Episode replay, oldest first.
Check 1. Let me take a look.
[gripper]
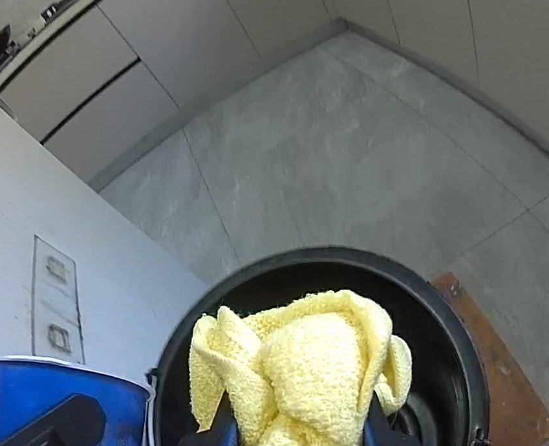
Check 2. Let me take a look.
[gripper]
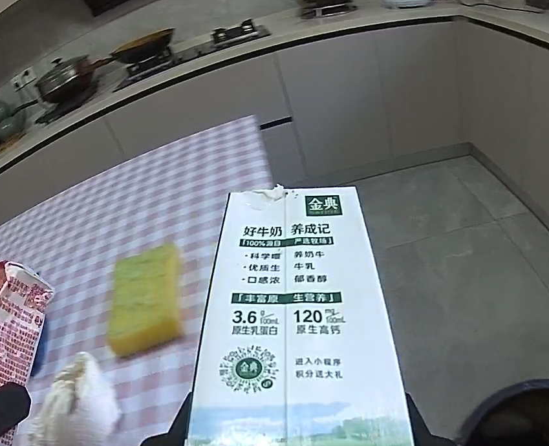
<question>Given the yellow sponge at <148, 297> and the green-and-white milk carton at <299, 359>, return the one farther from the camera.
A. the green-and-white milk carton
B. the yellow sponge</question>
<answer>B. the yellow sponge</answer>
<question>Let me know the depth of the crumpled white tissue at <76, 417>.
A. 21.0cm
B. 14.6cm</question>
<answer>A. 21.0cm</answer>
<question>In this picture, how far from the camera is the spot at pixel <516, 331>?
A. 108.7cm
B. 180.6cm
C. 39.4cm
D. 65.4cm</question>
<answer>A. 108.7cm</answer>
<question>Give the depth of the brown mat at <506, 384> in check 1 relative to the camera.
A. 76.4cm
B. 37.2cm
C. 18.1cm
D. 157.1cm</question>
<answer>B. 37.2cm</answer>
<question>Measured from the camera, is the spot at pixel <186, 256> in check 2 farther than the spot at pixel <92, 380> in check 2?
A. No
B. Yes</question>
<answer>B. Yes</answer>
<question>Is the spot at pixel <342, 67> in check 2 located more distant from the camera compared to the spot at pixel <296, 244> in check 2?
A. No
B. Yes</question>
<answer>B. Yes</answer>
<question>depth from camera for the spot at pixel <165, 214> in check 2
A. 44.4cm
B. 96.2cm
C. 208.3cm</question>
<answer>A. 44.4cm</answer>
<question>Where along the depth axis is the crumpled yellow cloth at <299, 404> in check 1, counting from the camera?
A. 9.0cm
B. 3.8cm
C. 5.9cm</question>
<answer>A. 9.0cm</answer>
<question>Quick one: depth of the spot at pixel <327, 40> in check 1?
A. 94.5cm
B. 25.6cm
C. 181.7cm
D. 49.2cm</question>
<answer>C. 181.7cm</answer>
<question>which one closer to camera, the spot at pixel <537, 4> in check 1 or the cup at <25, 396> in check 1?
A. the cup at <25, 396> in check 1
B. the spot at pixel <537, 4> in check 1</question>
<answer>A. the cup at <25, 396> in check 1</answer>
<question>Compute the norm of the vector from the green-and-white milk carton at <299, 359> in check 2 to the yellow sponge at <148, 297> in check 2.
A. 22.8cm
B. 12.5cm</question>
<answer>A. 22.8cm</answer>
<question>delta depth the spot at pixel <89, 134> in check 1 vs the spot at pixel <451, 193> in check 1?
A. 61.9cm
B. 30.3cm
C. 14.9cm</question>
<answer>A. 61.9cm</answer>
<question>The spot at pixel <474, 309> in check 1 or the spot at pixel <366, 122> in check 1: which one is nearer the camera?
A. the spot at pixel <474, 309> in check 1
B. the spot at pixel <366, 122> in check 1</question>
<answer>A. the spot at pixel <474, 309> in check 1</answer>
